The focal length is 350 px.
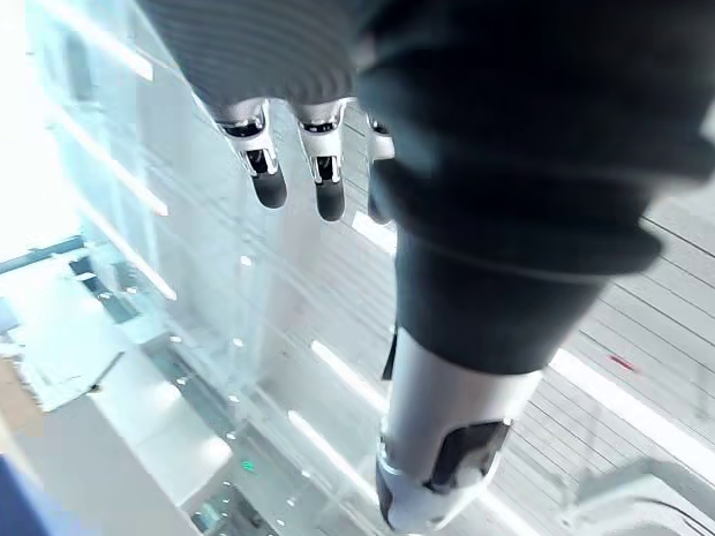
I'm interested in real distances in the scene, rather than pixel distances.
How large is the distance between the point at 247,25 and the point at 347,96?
0.023 metres

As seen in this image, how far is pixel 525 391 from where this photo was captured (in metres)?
0.084

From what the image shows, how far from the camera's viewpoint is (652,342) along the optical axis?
5.074 ft

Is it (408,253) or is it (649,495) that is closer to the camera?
(408,253)

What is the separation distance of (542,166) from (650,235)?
24 millimetres

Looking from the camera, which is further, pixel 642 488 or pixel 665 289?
pixel 642 488

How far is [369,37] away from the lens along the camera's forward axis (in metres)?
0.058

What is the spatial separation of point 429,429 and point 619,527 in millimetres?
2973

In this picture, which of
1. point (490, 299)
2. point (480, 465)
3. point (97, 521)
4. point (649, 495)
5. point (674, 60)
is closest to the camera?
point (674, 60)

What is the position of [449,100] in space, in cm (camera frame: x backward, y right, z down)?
(-5.2, 1.4, -2.5)

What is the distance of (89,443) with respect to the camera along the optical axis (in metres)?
1.028

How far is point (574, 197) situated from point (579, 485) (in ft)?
9.508

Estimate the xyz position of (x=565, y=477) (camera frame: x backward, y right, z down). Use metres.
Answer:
(-2.194, 1.364, 1.374)

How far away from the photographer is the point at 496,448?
0.133 m

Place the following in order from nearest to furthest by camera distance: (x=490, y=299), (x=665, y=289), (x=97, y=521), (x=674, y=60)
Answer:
(x=674, y=60)
(x=490, y=299)
(x=97, y=521)
(x=665, y=289)

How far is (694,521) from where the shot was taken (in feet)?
5.958

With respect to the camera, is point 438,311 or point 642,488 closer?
point 438,311

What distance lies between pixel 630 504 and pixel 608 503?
0.118 metres

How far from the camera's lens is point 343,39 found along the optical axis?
0.204 feet

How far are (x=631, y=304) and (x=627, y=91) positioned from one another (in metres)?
1.911

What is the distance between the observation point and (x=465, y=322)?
2.80 inches

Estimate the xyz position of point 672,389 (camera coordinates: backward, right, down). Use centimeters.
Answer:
(-157.5, 148.7, 57.1)

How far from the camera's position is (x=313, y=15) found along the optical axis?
6.0cm
